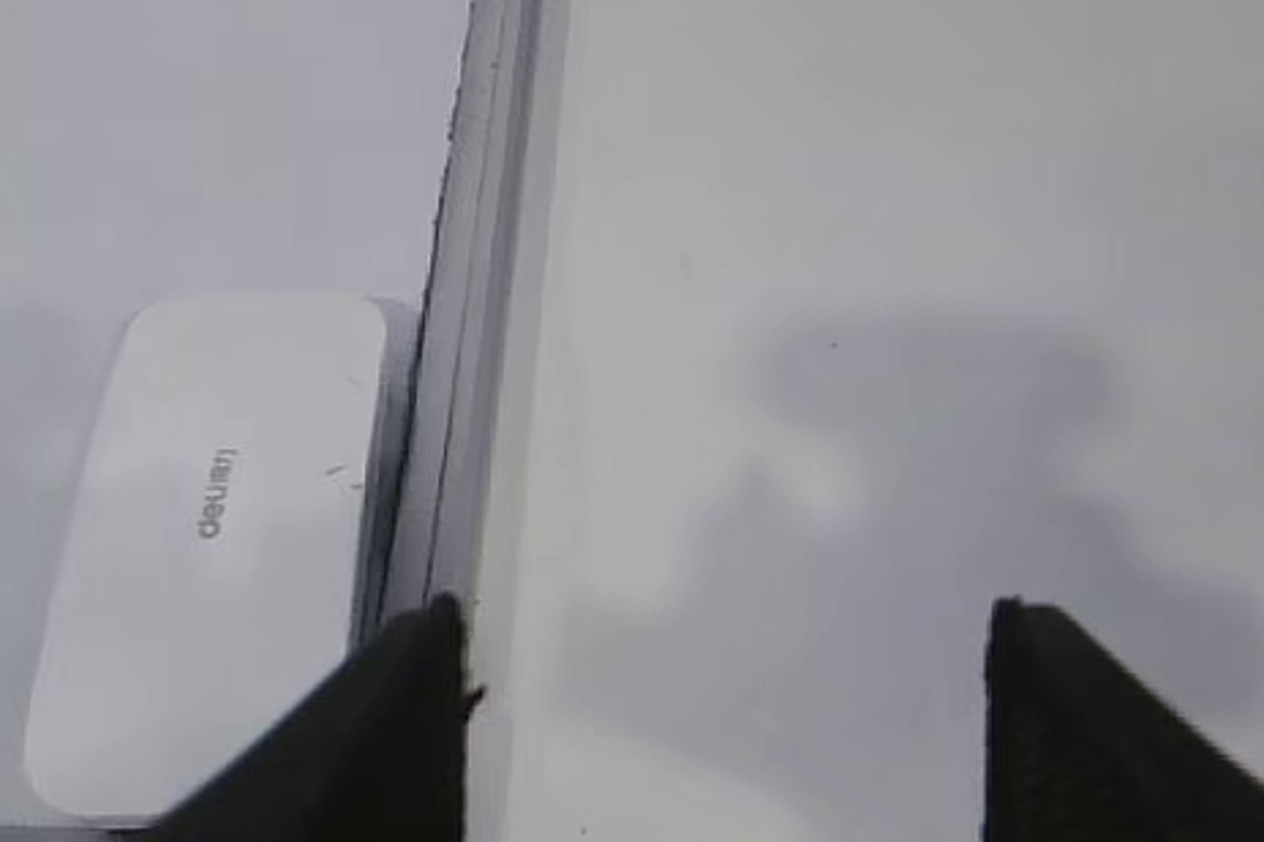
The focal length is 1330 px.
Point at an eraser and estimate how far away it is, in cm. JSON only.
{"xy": [205, 540], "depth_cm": 28.7}
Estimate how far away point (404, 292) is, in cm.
37.1
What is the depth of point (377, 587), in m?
0.31
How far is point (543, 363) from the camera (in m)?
0.37
